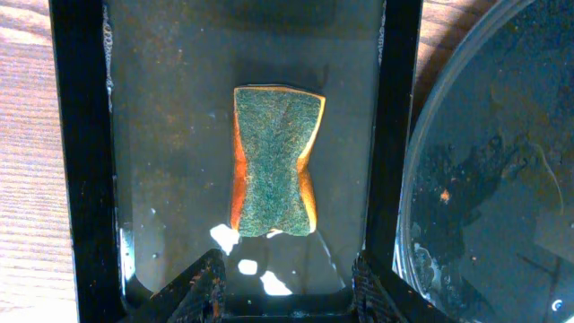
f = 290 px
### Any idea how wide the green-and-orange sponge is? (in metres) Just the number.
0.043

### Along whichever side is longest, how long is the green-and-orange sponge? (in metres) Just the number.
0.086

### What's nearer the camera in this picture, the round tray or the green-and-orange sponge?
green-and-orange sponge

